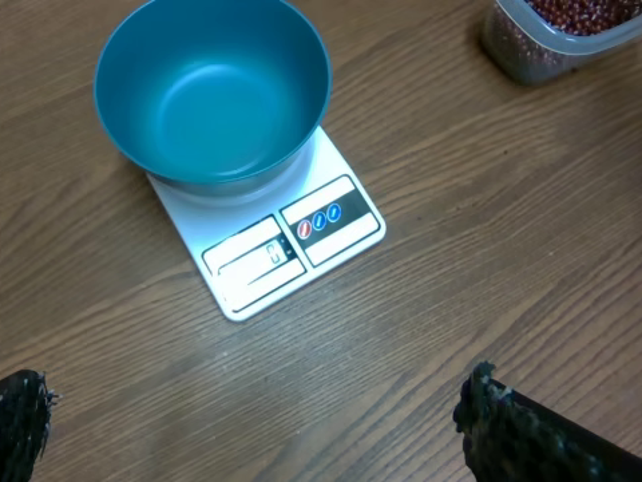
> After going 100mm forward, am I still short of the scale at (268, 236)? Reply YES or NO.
YES
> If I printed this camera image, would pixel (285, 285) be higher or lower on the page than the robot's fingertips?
higher
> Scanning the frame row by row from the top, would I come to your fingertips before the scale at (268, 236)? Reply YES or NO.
NO
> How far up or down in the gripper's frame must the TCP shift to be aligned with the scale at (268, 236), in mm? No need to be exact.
down 78mm
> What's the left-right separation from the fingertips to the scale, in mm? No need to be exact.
right 7mm
